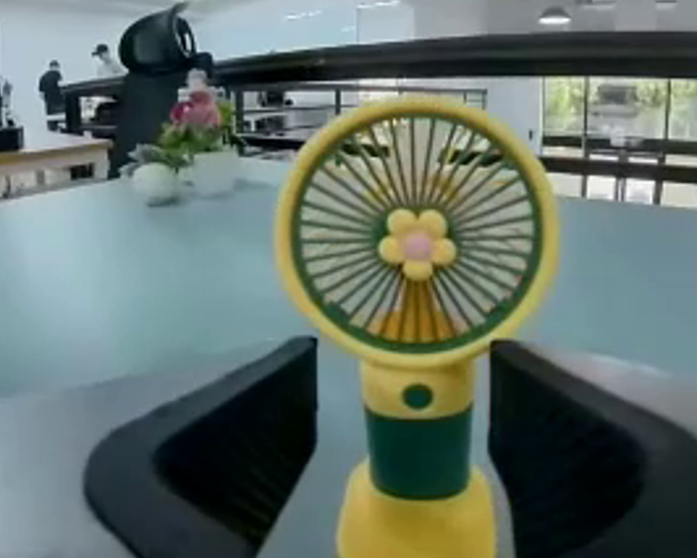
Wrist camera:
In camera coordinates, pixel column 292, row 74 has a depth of 0.88m.
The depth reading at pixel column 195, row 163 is 0.55m.
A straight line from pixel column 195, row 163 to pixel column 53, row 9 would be 6.81m long.
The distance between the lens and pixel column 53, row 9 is 4.41m.
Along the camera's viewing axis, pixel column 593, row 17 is 4.45m out.
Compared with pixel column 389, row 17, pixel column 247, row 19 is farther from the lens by 0.92m.
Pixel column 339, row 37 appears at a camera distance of 5.06m.
